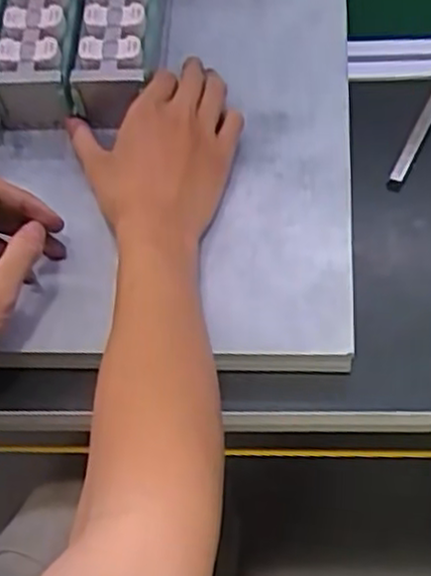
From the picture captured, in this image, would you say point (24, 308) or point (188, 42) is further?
point (188, 42)

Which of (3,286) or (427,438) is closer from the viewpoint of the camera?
(3,286)

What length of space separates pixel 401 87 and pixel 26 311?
13.81 inches

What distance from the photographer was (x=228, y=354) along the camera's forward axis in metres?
0.48

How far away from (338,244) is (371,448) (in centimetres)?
16.1

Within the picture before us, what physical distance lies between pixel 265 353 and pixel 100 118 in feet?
0.75

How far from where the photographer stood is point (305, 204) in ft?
1.74

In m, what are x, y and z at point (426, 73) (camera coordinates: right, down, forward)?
(0.178, -0.174, 0.646)

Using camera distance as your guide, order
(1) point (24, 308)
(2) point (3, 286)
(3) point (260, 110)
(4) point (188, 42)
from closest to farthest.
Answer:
1. (2) point (3, 286)
2. (1) point (24, 308)
3. (3) point (260, 110)
4. (4) point (188, 42)

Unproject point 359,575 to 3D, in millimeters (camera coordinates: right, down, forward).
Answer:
(231, 459, 1091)

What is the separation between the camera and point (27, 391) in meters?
0.50

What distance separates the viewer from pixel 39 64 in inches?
22.50

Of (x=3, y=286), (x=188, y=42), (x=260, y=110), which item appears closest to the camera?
(x=3, y=286)

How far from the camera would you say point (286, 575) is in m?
1.12

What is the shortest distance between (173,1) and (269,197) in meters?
0.20

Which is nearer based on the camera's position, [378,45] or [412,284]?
[412,284]

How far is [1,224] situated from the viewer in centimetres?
52.4

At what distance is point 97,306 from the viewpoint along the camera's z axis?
1.674 feet

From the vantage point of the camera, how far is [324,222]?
1.710 feet

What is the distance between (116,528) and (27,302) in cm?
27.9

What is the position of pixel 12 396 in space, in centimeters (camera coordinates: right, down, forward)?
(-13.7, 7.5, 49.6)

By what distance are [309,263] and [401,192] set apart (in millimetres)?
114

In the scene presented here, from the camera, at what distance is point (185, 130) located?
20.99 inches
